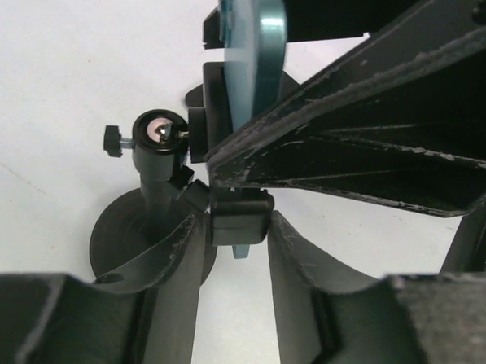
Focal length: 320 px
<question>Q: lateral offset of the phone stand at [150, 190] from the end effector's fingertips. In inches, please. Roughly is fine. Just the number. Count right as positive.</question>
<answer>-2</answer>
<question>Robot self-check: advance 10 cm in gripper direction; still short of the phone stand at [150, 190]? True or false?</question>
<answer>false</answer>
